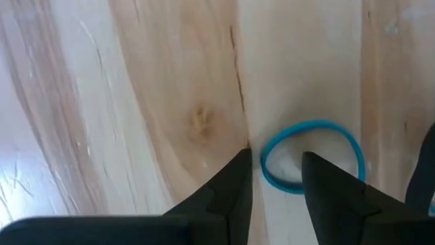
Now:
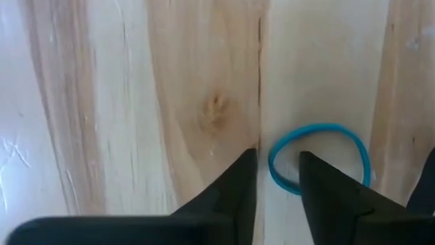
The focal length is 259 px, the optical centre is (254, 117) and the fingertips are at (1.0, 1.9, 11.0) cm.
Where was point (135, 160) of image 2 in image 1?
[131, 179]
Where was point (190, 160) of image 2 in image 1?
[185, 173]
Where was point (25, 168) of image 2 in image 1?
[30, 197]
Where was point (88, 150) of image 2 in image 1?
[86, 174]
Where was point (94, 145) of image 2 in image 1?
[90, 169]
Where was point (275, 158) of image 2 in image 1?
[267, 160]
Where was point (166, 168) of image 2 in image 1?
[162, 184]
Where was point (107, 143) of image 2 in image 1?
[102, 166]
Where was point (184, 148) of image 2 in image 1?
[177, 162]
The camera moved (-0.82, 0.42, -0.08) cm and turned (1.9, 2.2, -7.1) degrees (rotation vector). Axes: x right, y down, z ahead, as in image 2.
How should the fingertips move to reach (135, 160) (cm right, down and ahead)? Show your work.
Match in image 1: (131, 179)
Lens distortion: small
Corrected for the turn = (131, 179) rotated by (-1.9, -2.2, 7.1) degrees = (110, 173)
Shift in x = 110 − 135 = -25 px
Pixels from centre = 110 − 254 = -144 px
Depth = (focal length × move right − pixels from centre × move ahead) ÷ shift = (259 × (-0.82) − (-144) × (-0.08)) ÷ (-25) = (-212.38 − 11.52) ÷ (-25) = -223.9 ÷ (-25) = 9.0 cm
Right of the camera = (x − centre x) × depth ÷ focal length = (135 − 254) × 9.0 ÷ 259 = -4.1 cm
Down from the camera = (y − centre y) × depth ÷ focal length = (160 − 117) × 9.0 ÷ 259 = 1.5 cm
From the fingertips = (right, down, depth) − fingertips = (-4.1, 1.5, 9.0) − (1.0, 1.9, 11.0) = (-5.1, -0.4, -2.0) cm
Between the fingers? no
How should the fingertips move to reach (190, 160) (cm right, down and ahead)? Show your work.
Match in image 1: (185, 173)
Lens distortion: small
Corrected for the turn = (185, 173) rotated by (-1.9, -2.2, 7.1) degrees = (167, 173)
Shift in x = 167 − 190 = -23 px
Pixels from centre = 167 − 254 = -87 px
Depth = (focal length × move right − pixels from centre × move ahead) ÷ shift = (259 × (-0.82) − (-87) × (-0.08)) ÷ (-23) = (-212.38 − 6.96) ÷ (-23) = -219.34 ÷ (-23) = 9.5 cm
Right of the camera = (x − centre x) × depth ÷ focal length = (190 − 254) × 9.5 ÷ 259 = -2.3 cm
Down from the camera = (y − centre y) × depth ÷ focal length = (160 − 117) × 9.5 ÷ 259 = 1.6 cm
From the fingertips = (right, down, depth) − fingertips = (-2.3, 1.6, 9.5) − (1.0, 1.9, 11.0) = (-3.3, -0.3, -1.5) cm
Between the fingers? maybe
